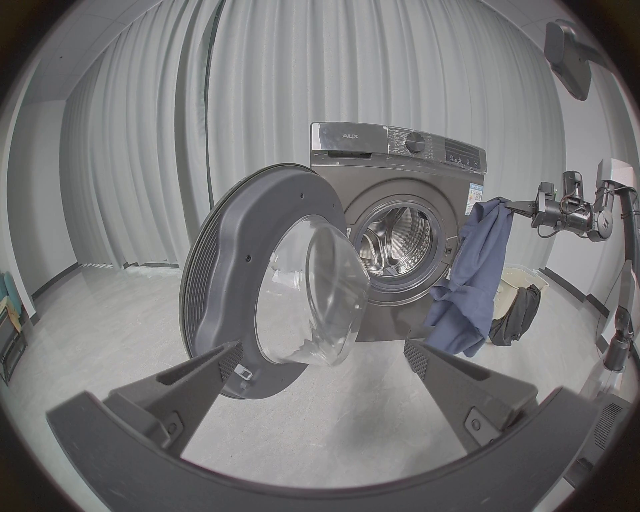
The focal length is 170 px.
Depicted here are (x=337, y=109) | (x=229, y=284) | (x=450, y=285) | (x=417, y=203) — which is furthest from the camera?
(x=337, y=109)

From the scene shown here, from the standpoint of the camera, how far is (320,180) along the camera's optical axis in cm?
29.4

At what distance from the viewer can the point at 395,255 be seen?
86.0cm

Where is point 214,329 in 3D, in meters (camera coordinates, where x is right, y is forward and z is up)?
(-0.111, 0.158, -0.079)

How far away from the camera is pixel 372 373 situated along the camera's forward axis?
0.59 m

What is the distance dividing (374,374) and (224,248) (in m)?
0.71

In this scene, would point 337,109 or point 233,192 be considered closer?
point 233,192

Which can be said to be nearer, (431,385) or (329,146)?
(431,385)

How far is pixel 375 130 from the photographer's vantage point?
403 mm

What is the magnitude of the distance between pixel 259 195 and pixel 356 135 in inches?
15.11

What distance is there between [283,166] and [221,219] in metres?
0.12

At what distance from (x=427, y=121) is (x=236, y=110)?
1140mm

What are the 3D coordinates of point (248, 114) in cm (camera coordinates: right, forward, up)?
(-40.3, 76.9, 79.9)

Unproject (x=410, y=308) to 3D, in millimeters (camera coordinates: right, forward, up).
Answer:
(369, 638, -216)

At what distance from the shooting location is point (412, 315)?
25.71 inches

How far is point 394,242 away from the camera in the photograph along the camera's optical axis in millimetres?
835

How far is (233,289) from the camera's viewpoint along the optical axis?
0.17 meters

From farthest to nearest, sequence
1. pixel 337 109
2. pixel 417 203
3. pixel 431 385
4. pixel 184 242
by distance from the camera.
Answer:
pixel 184 242, pixel 337 109, pixel 417 203, pixel 431 385

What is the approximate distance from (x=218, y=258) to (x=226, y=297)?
4.4 centimetres

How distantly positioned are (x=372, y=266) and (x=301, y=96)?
102.4 cm

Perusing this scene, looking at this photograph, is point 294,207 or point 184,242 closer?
point 294,207

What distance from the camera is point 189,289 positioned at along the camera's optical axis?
0.14 meters

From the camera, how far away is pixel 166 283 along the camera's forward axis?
1074 millimetres
